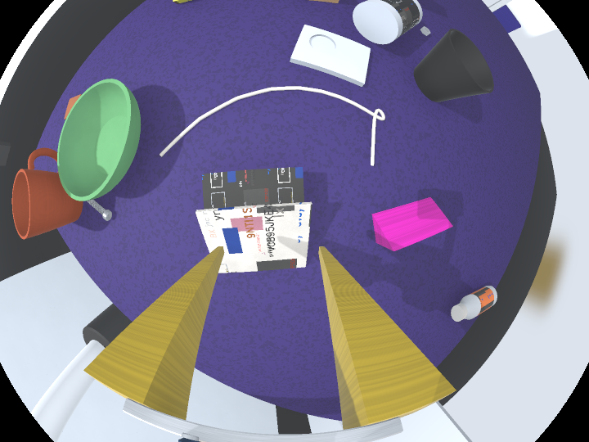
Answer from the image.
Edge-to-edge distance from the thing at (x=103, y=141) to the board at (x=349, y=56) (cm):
17
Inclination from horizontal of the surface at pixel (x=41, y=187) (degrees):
88
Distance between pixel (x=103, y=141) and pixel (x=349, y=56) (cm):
32
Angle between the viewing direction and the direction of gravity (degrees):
11
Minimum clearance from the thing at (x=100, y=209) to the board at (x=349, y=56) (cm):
27
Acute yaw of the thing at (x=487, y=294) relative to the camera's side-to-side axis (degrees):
1
